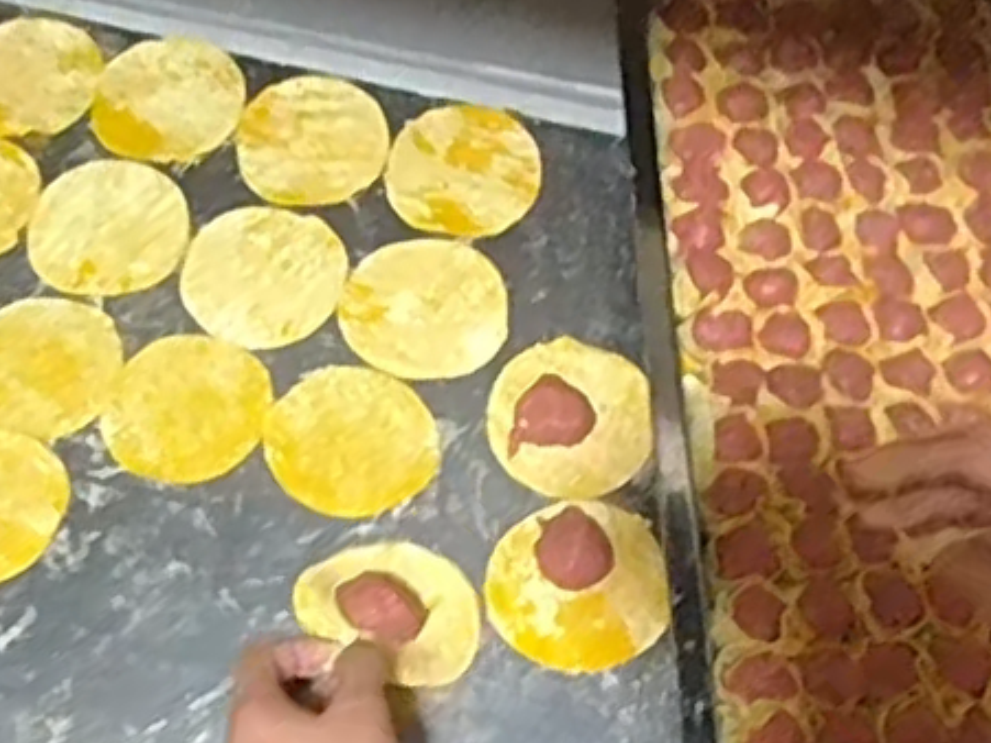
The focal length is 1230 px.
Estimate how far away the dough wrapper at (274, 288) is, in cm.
63.6
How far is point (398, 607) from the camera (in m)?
0.533
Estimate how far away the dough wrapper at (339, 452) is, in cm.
60.0
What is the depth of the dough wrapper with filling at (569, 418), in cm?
60.4
